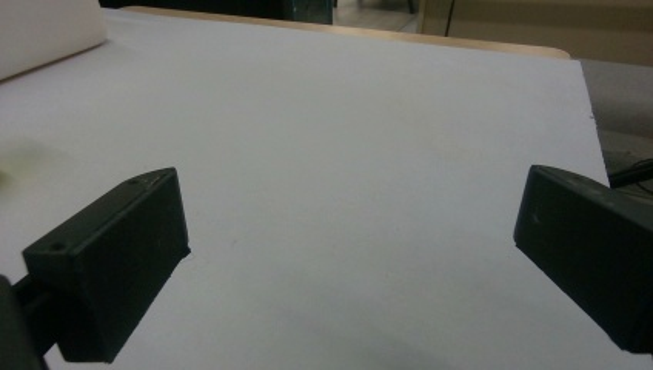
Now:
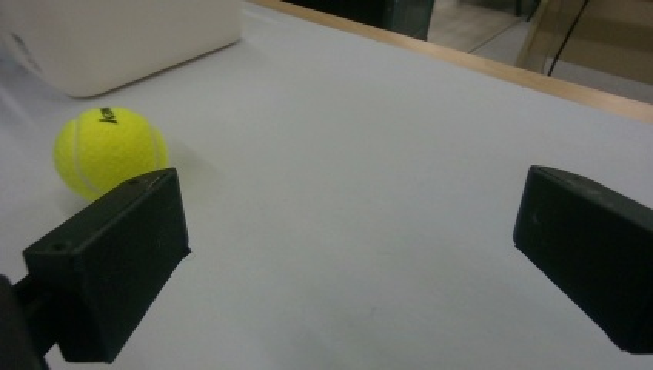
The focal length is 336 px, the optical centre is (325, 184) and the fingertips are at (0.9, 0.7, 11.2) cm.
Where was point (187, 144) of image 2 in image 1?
[40, 140]
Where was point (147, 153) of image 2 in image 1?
out of view
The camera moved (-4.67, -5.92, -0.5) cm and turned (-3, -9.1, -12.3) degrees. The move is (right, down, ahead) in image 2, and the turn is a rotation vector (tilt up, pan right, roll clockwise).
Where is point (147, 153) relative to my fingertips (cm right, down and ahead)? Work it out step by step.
Match in image 1: out of view, so can't triangulate
Depth by eye ≈ 21.8 cm
Right of the camera ≈ -11.7 cm
Down from the camera ≈ -2.0 cm
Offset = (right, down, depth) − fingertips = (-11.7, -2.0, 21.8) − (0.9, 0.7, 11.2) = (-12.6, -2.7, 10.6) cm
Between the fingers? no
